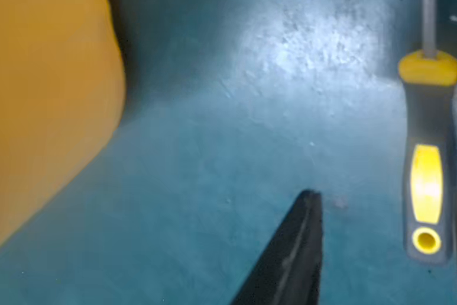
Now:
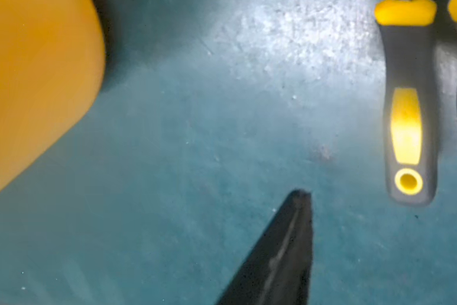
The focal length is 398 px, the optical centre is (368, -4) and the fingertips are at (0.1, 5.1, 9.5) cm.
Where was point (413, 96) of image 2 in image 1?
[435, 155]
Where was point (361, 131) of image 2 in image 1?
[377, 182]
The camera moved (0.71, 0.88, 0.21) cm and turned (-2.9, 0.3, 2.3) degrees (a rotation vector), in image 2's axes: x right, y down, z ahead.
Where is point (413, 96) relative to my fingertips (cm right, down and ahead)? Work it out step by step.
Match in image 1: (435, 155)
Lens distortion: small, but non-square pixels can throw off triangulation
Depth ≈ 11.2 cm
Right of the camera ≈ 1.3 cm
Down from the camera ≈ 2.6 cm
Offset = (right, down, depth) - fingertips = (1.3, 2.6, 11.2) - (0.1, 5.1, 9.5) = (1.2, -2.5, 1.7) cm
If I closed now, would that point be between the fingertips? no
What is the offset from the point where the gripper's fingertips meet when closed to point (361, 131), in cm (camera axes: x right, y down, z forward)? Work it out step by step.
Match in image 1: (377, 182)
Lens distortion: small, but non-square pixels can throw off triangulation
Depth ≈ 13.7 cm
Right of the camera ≈ -0.3 cm
Down from the camera ≈ 4.3 cm
Offset = (right, down, depth) - fingertips = (-0.3, 4.3, 13.7) - (0.1, 5.1, 9.5) = (-0.4, -0.8, 4.2) cm
If I closed now, would that point be between the fingertips? no
